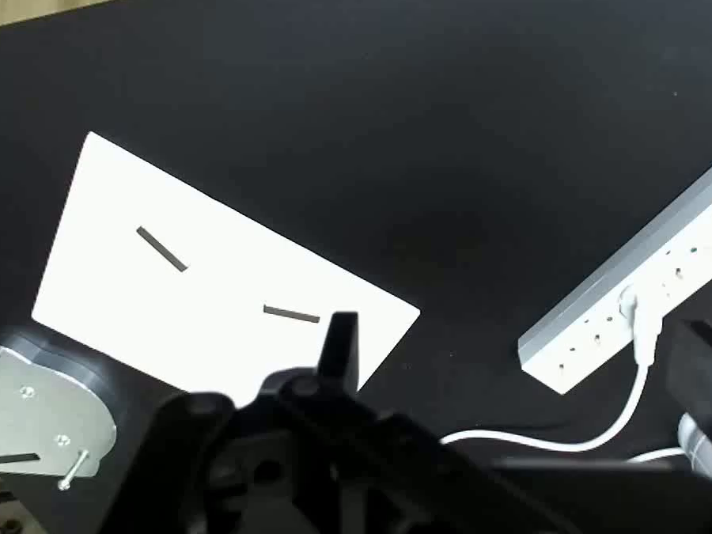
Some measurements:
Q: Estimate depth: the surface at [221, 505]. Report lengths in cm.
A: around 10.8 centimetres
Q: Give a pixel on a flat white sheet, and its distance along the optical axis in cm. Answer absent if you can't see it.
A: [215, 275], 51.6 centimetres
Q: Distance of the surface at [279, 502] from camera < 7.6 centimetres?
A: nope
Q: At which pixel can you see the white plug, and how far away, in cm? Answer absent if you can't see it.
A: [644, 328], 41.2 centimetres
